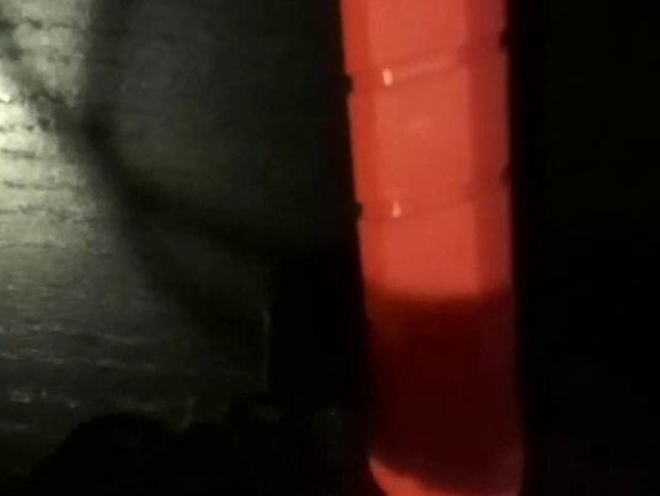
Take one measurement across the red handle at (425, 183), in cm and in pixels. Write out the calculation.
Physical size: about 2.3 cm
Edges: (353, 186), (509, 181)
Size in the image = sqrt((509 - 353)^2 + (186 - 181)^2) = 156 px
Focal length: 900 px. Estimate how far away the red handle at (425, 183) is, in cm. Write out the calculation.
Depth = focal length * physical size / size in the image = 900 * 2.3 / 156 = 13.3 cm
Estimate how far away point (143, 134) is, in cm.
16.3
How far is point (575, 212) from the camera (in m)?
0.158
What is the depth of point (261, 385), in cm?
17.7
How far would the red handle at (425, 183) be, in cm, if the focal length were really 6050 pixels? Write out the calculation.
Depth = focal length * physical size / size in the image = 6050 * 2.3 / 156 = 89.2 cm
